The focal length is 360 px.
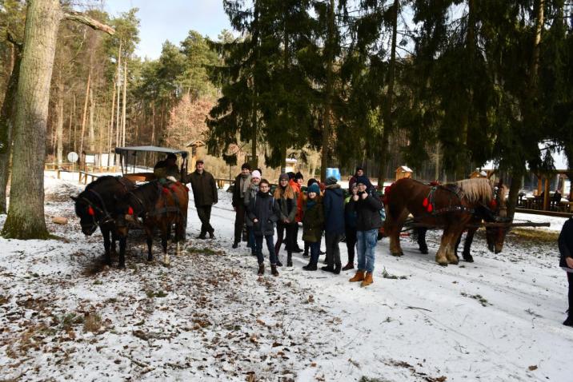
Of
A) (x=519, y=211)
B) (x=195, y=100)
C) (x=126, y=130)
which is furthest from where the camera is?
(x=126, y=130)

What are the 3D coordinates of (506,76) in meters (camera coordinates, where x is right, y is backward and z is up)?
(7.30, -11.93, 3.81)

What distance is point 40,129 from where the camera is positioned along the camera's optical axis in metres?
7.12

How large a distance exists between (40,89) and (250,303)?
597 cm

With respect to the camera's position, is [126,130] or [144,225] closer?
[144,225]

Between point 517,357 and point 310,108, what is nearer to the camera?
point 517,357

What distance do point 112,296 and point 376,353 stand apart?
11.9ft

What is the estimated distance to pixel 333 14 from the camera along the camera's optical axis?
14758mm

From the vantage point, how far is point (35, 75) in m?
7.04

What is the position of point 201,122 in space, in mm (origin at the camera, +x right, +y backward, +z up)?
(-10369, -43688, 8324)

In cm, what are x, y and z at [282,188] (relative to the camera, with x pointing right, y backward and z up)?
(-8, -756, 6)

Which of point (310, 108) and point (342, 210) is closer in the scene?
point (342, 210)

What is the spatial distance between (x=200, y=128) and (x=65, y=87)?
575 inches

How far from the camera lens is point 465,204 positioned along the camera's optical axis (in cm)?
795

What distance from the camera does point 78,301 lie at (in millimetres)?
4789

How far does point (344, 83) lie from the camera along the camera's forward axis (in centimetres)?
1545

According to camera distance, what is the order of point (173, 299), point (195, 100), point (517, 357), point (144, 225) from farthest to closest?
point (195, 100) > point (144, 225) > point (173, 299) > point (517, 357)

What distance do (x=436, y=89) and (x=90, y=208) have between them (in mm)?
11370

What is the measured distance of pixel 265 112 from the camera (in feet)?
56.1

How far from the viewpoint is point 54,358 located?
11.6 feet

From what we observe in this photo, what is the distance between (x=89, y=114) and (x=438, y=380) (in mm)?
54829

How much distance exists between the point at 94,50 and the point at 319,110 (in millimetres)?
35636

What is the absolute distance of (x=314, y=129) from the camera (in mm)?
17219
